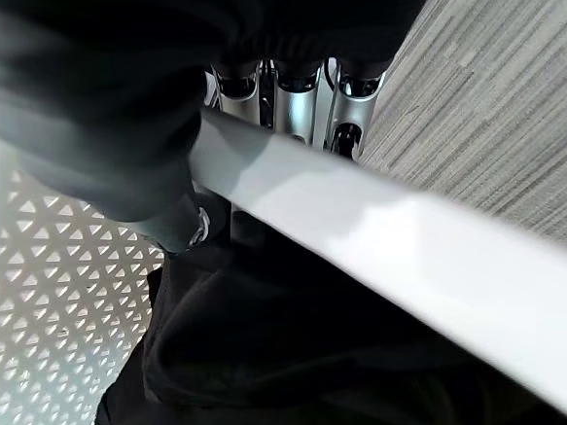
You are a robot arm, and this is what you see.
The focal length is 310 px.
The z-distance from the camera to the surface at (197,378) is 4.7 inches.
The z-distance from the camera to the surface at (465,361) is 4.4 inches.
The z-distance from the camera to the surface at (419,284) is 2.7 inches.
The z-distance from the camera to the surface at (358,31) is 2.9 inches.
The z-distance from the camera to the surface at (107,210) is 2.7 inches.
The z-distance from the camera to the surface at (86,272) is 7.4 inches.
